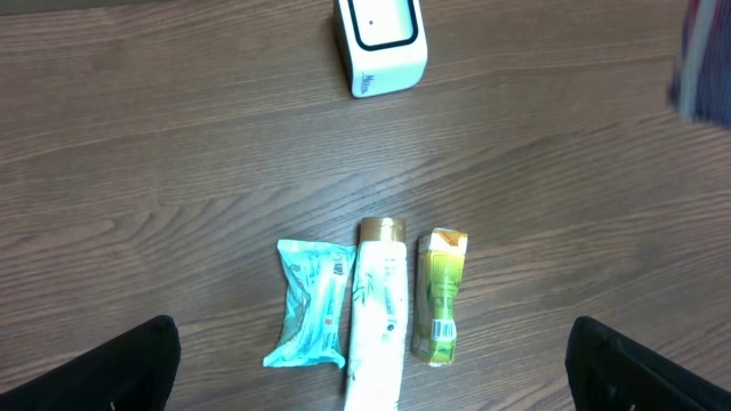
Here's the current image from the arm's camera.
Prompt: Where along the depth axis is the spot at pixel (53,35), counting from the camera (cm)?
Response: ~41.9 cm.

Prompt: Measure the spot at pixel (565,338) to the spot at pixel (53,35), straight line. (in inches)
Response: ~22.5 in.

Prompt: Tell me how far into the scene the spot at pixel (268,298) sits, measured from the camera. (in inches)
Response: ~15.6 in.

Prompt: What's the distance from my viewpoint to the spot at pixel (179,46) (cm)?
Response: ~43.8 cm.

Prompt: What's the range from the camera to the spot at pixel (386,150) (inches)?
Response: ~17.7 in.

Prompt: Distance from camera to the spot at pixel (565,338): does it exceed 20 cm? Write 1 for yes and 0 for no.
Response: 0

